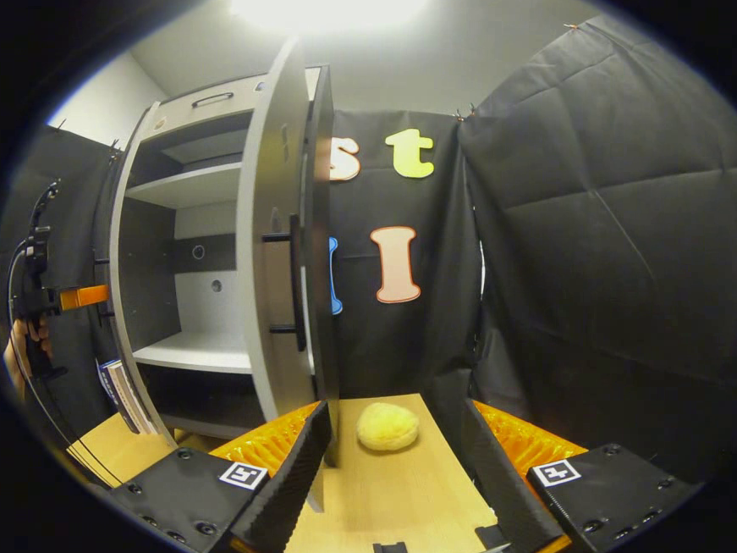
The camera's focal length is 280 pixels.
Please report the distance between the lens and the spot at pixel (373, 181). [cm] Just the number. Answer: 96.1
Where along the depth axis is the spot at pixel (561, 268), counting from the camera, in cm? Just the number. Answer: 53.2
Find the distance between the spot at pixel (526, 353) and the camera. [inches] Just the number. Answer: 27.1
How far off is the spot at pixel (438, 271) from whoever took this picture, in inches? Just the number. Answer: 38.7
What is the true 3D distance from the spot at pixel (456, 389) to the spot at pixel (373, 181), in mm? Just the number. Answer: 962
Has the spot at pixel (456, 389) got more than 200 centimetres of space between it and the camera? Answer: No
